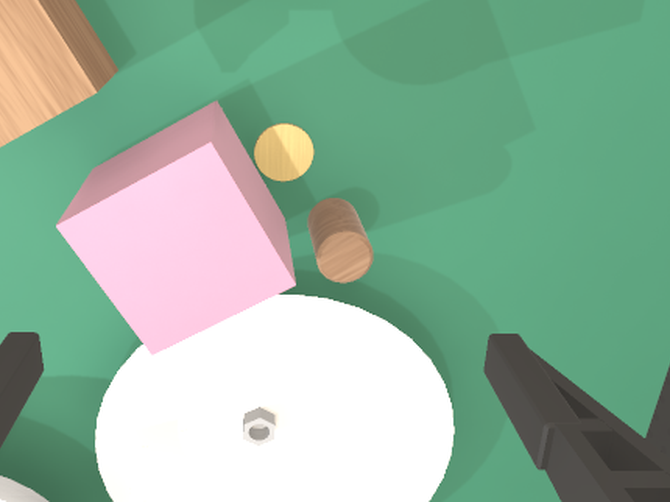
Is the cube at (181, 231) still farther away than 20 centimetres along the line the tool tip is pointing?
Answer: Nope.
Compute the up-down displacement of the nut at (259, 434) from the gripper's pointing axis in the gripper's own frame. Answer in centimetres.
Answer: 15.6 down
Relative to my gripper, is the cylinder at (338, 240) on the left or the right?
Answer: right
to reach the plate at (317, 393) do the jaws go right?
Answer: Yep.
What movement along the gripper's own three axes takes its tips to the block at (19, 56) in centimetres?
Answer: 8.3 to the left / 3.9 up / 12.1 forward
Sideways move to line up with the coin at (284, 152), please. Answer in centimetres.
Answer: 0.8 to the right
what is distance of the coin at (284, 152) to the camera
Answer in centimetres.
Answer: 27.7
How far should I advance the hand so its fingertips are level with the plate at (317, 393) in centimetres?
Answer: 17.1
